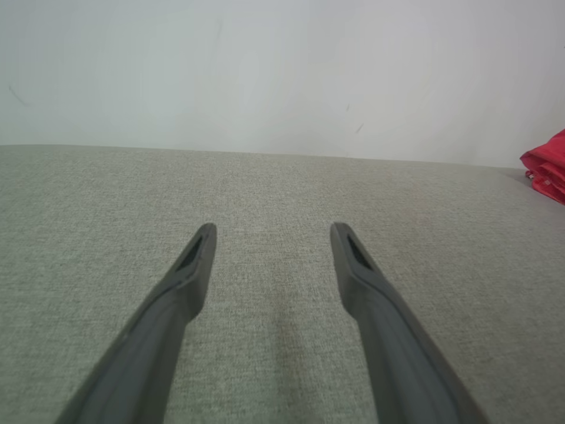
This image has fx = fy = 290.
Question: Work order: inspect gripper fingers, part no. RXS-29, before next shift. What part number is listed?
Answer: RXS-29

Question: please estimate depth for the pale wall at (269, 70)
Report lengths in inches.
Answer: 17.7 inches.

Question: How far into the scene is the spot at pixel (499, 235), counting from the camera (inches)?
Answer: 9.7 inches.

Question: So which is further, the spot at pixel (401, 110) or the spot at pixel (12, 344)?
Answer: The spot at pixel (401, 110).

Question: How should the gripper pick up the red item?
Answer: Pinch a raised fold gently between the fingers and lift slowly.

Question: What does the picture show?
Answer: Two dark gripper fingers point over a grey, fabric-like surface, with a pale wall behind and a red, crumpled-looking item at the right edge.

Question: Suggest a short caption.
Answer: A robot gripper reaches over a nearly bare grey surface.

